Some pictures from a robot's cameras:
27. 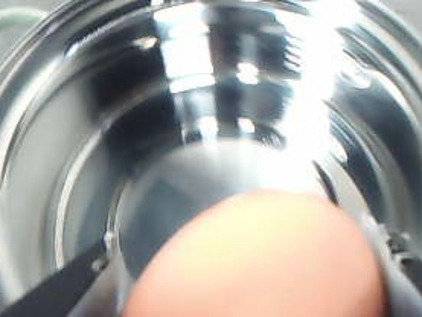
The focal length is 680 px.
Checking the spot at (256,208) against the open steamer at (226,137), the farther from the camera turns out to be the open steamer at (226,137).
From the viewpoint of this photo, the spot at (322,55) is 35 cm away.
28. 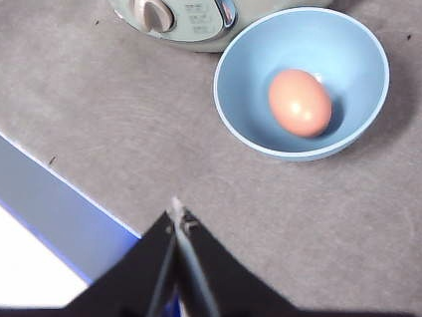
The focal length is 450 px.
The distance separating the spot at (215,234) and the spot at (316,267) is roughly 8 cm.
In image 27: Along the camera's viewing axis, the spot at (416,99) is 33 cm out.
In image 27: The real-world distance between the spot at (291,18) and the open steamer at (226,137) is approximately 11 cm.
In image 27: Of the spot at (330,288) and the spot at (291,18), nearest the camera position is the spot at (330,288).
